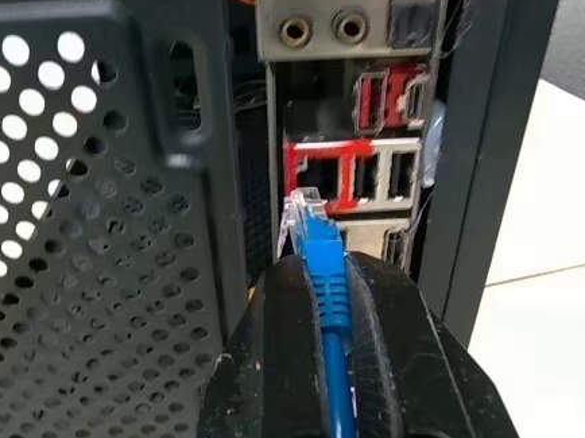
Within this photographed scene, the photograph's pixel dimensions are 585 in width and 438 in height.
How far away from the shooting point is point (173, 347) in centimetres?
15.6

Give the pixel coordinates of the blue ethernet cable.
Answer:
(340, 427)

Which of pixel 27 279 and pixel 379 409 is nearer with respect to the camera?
pixel 379 409

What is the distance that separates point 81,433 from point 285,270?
0.13 m

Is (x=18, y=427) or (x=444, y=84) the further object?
(x=18, y=427)

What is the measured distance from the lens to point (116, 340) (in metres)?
0.15

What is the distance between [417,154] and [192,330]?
3.14 inches

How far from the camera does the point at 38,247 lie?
0.13 metres

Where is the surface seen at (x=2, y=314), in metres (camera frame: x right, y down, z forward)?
(-0.079, 0.026, 0.141)

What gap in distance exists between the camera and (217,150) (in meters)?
0.12

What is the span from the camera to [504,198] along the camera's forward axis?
0.476 feet

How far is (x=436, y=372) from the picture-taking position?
64mm

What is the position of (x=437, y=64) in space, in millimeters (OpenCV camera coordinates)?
(33, -35, 122)

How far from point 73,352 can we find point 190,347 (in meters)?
0.03

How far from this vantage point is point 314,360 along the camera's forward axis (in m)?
0.07

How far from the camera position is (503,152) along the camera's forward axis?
13.6 cm
